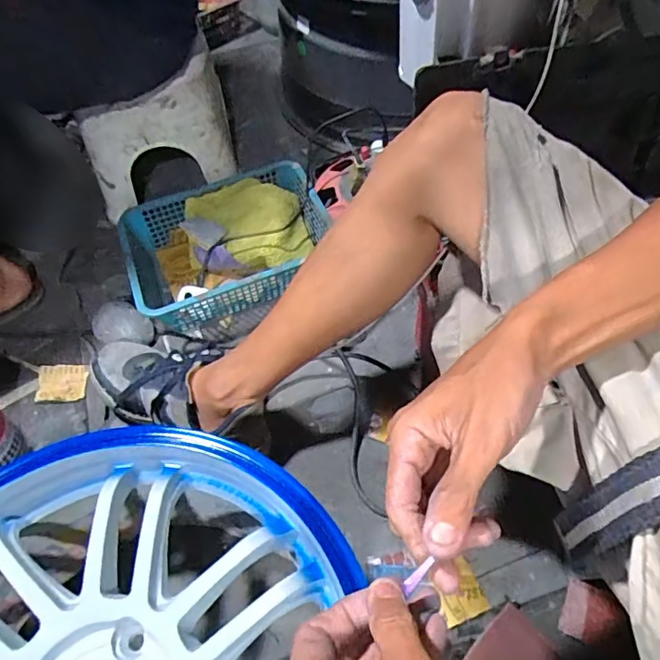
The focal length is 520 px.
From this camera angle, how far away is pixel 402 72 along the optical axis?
2.048 feet

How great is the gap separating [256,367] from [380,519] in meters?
0.237

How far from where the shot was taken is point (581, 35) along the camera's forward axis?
552mm

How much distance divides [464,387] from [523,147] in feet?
0.774

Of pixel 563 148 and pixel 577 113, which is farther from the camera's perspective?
pixel 577 113

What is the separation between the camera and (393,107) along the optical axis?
2.877 feet

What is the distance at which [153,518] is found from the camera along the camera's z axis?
0.444 meters

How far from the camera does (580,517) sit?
14.44 inches

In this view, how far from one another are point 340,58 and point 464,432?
73.1 cm

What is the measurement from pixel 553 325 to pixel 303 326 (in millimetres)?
283

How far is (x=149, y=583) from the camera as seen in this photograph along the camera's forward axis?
0.420 metres

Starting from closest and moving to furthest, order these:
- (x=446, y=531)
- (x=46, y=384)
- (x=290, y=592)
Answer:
(x=446, y=531), (x=290, y=592), (x=46, y=384)

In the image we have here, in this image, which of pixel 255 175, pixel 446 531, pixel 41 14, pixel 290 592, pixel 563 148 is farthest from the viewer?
pixel 255 175

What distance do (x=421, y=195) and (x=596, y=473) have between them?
0.271 meters

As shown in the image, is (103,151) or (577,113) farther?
(103,151)

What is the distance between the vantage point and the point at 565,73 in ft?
1.826

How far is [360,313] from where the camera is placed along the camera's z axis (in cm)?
53.8

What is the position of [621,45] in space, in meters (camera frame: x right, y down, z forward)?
(0.306, -0.298, 0.543)

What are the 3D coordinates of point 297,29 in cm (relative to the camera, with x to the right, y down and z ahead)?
(-5.4, -49.6, 85.3)

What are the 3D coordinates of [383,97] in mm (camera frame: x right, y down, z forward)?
(89, -391, 870)

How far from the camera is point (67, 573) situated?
575 millimetres

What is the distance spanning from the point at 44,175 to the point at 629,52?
776 millimetres

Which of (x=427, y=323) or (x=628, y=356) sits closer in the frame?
(x=628, y=356)
